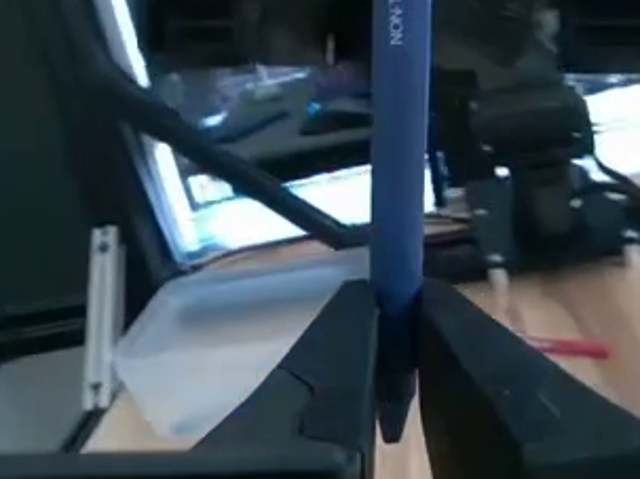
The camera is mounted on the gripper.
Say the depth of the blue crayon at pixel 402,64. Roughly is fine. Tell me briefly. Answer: It's roughly 9 centimeters from the lens.
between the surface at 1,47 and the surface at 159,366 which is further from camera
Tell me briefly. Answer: The surface at 1,47, by depth.
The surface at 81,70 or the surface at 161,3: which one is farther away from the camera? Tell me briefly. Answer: The surface at 81,70 is farther.
